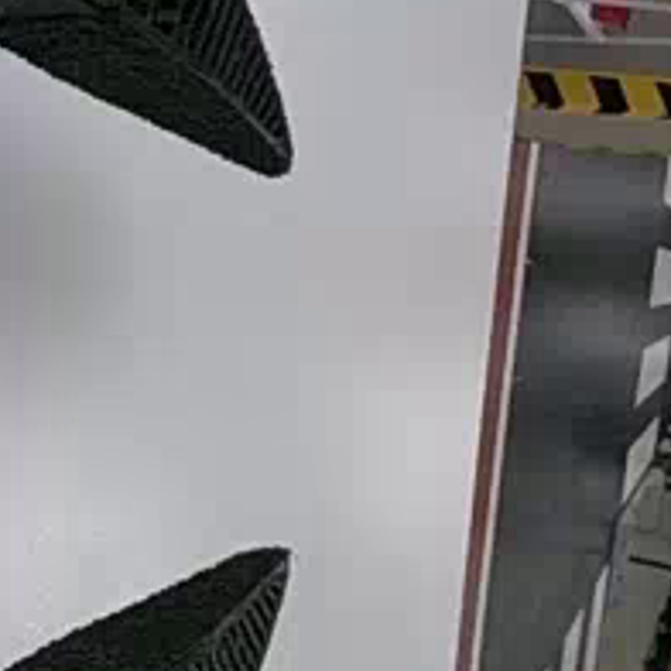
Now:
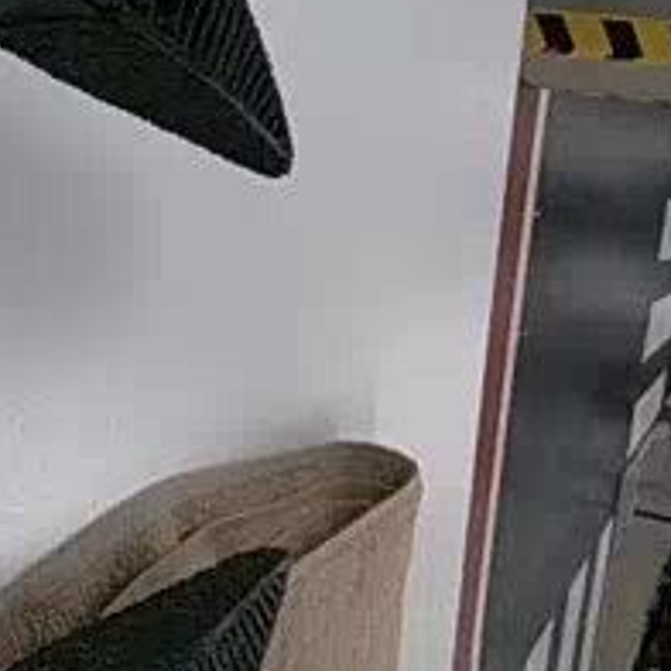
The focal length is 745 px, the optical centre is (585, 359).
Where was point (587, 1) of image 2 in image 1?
[575, 59]
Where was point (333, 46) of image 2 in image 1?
[349, 114]
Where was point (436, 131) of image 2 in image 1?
[438, 187]
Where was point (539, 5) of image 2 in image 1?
[530, 62]
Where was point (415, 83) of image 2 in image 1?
[420, 145]
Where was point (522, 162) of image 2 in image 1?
[513, 212]
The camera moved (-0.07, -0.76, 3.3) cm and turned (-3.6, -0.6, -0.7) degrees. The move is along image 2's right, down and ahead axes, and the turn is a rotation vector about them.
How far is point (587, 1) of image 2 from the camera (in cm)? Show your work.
Same point in image 1: (575, 59)
Lens distortion: small
Corrected for the turn = (575, 59) rotated by (3.6, 0.6, 0.7) degrees = (587, 3)
Disparity in y = 3 - 1 = 2 px, too small to triangulate
Depth by eye ~ 195.2 cm
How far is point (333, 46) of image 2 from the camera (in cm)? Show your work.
Same point in image 1: (349, 114)
Lens distortion: small
Corrected for the turn = (349, 114) rotated by (3.6, 0.6, 0.7) degrees = (356, 59)
Disparity in x = 356 - 333 = 23 px
Pixels from centre = 356 - 585 = -229 px
Depth = (focal length * move right - pixels from centre * move ahead) / disparity = (745 * (-0.07) - (-229) * 3.3) / 23 = (-52.15 - (-755.7)) / 23 = 703.55 / 23 = 30.6 cm
